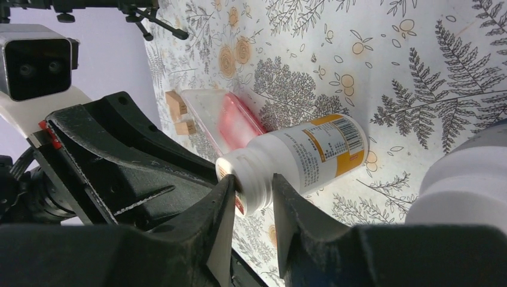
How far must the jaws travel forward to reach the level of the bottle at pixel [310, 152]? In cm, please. 2.0 cm
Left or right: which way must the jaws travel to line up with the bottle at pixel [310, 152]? right
